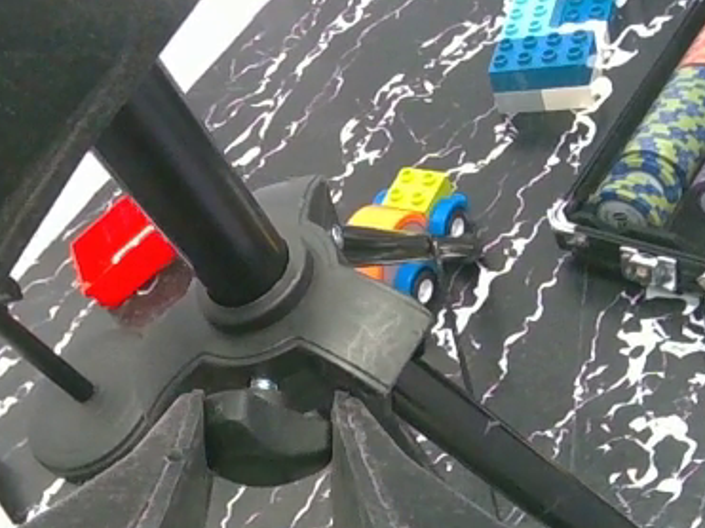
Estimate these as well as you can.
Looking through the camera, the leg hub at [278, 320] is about 15 cm away.
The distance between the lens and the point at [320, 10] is 73 cm.
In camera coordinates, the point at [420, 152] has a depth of 56 cm.
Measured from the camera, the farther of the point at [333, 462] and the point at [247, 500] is the point at [247, 500].
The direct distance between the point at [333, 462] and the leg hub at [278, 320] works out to 3 cm.
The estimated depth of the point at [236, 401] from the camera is 13 cm.
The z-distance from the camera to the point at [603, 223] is 41 cm.
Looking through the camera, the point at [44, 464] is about 49 cm away.
